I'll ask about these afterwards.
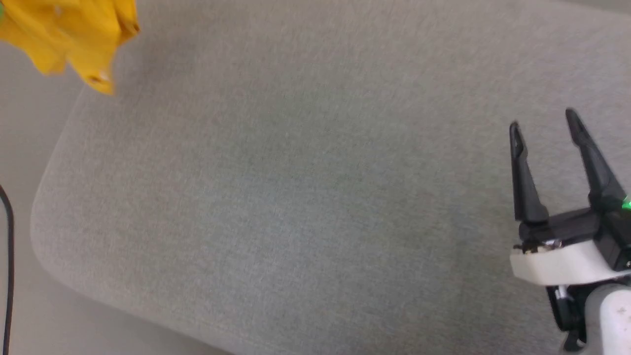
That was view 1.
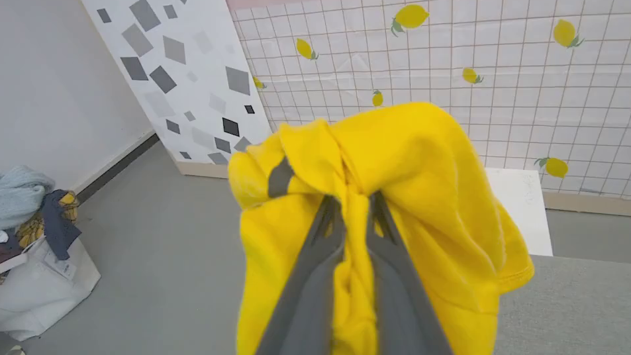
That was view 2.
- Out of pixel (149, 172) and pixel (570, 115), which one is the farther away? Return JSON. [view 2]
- {"value": "pixel (149, 172)"}
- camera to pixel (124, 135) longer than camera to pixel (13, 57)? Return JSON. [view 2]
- {"value": true}
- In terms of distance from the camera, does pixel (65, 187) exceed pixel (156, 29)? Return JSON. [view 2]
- {"value": true}
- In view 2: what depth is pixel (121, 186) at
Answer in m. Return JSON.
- {"value_m": 1.53}
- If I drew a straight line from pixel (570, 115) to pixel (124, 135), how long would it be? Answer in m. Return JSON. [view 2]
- {"value_m": 1.78}
